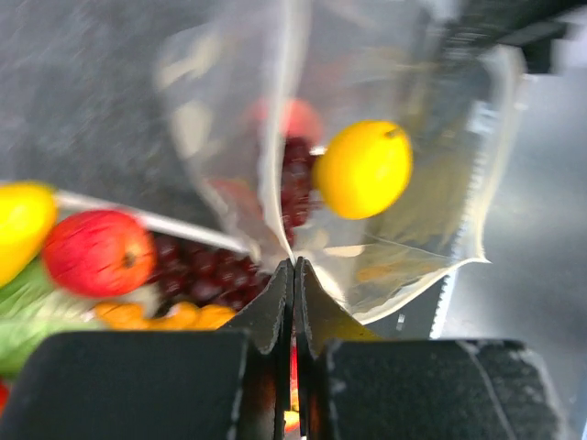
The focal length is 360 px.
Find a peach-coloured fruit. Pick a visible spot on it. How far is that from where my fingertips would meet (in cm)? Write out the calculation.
Where the fingertips would meet: pixel (294, 266), depth ≈ 14.9 cm
Peach-coloured fruit: pixel (98, 252), depth ≈ 23.0 cm
Forward = object depth - fingertip depth = 23.0 - 14.9 = 8.1 cm
Right of the fingertips ≈ -12.7 cm
Down from the fingertips ≈ 0.1 cm
Straight-line distance = sqrt(forward^2 + right^2 + down^2) = sqrt(8.1^2 + (-12.7)^2 + 0.1^2) = 15.1 cm
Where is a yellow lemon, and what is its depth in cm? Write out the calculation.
Pixel: (363, 170)
Opposite edges: (328, 206), (403, 130)
Size in pixels = sqrt((403 - 328)^2 + (206 - 130)^2) = 107 px
True size ≈ 7.5 cm
Distance = focal length * true size / size in pixels = 360 * 7.5 / 107 = 25.2 cm
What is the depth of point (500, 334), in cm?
51.9
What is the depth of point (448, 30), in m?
0.179
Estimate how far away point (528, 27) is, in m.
0.171
